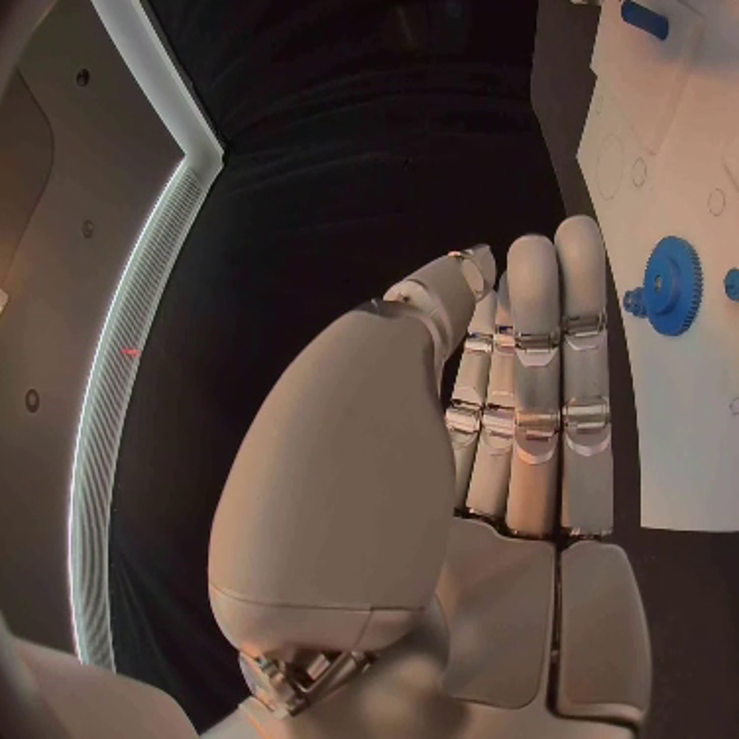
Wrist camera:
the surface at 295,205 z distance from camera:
0.964 m
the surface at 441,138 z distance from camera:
0.850 m
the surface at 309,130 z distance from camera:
1.087 m
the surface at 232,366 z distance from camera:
0.853 m
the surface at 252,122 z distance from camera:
1.244 m
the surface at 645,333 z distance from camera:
0.149 m
